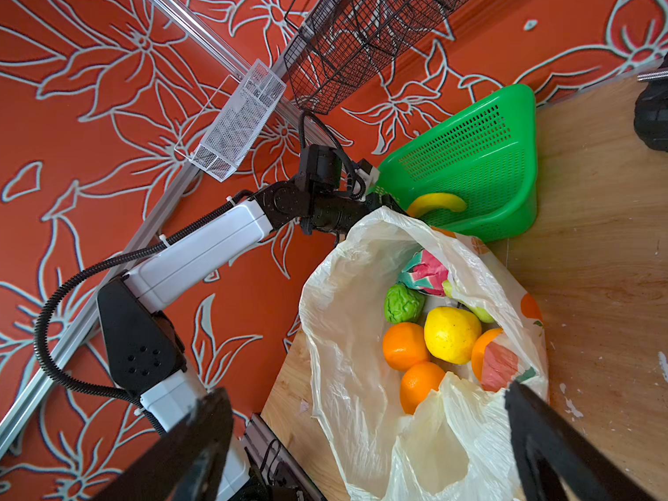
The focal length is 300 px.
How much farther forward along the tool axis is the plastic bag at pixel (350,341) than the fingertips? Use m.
Approx. 0.264 m.

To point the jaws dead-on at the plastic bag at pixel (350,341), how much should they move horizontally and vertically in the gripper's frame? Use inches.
It's 1.0 in to the left and 9.8 in down.

